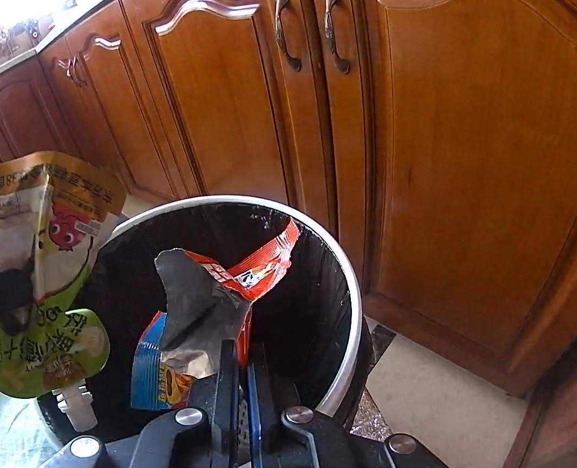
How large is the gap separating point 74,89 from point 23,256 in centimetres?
120.4

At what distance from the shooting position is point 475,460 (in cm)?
44.1

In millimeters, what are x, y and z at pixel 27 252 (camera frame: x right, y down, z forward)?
(-112, 6, 113)

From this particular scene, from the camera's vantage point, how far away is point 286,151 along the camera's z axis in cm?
55.1

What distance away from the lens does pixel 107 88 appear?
32.04 inches

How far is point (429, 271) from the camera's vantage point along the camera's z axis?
0.504 meters

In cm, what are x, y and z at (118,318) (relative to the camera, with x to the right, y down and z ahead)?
(-13.2, 6.6, 23.3)

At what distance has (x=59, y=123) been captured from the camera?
1211 millimetres

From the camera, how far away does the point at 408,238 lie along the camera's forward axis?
498mm

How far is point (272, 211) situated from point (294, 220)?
2.0 centimetres

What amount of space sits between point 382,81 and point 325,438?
15.83 inches

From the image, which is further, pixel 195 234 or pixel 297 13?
pixel 297 13

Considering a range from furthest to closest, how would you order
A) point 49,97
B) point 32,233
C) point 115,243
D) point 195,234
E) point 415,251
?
point 49,97 → point 415,251 → point 195,234 → point 115,243 → point 32,233

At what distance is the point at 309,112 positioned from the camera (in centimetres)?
46.7

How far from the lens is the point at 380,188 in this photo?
482mm

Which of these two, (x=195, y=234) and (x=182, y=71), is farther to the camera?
(x=182, y=71)

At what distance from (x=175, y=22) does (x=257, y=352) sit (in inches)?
23.74

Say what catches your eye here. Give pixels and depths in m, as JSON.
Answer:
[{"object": "crumpled wrapper", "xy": [200, 298], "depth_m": 0.129}, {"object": "bin", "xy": [347, 303], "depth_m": 0.172}, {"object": "pouch", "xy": [40, 222], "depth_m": 0.116}]
